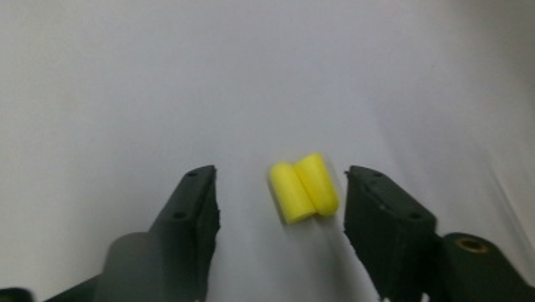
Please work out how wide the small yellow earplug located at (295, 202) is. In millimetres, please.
11 millimeters
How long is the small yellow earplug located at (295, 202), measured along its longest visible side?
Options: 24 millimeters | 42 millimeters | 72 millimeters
24 millimeters
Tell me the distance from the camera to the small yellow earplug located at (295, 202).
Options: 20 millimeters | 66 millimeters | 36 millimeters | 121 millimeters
121 millimeters
